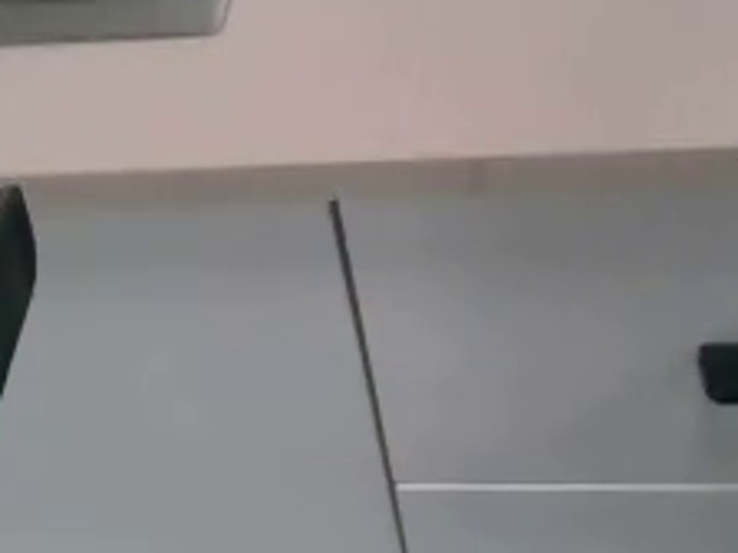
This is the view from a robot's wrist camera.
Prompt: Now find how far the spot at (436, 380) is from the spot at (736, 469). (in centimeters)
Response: The distance separating the spot at (736, 469) and the spot at (436, 380) is roughly 15.3 centimeters.

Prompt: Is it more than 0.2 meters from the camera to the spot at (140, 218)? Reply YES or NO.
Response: YES.

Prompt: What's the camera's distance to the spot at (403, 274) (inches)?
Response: The camera sees the spot at (403, 274) at a depth of 14.3 inches.

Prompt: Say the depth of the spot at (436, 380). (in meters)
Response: Looking through the camera, the spot at (436, 380) is about 0.420 meters away.

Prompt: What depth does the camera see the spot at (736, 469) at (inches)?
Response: The depth of the spot at (736, 469) is 18.7 inches.

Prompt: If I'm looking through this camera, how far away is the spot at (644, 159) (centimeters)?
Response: In this image, the depth of the spot at (644, 159) is roughly 31.4 centimeters.

